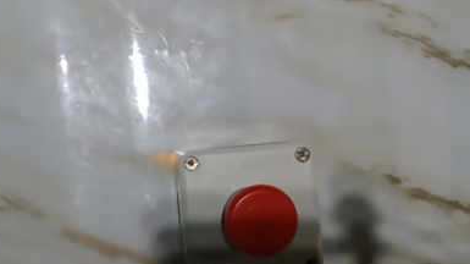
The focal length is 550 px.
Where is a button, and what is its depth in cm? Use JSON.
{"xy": [260, 219], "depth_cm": 26.5}
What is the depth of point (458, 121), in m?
0.359
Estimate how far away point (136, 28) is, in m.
0.350
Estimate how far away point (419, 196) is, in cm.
36.1
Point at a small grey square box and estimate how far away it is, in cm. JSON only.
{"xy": [202, 215], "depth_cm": 29.0}
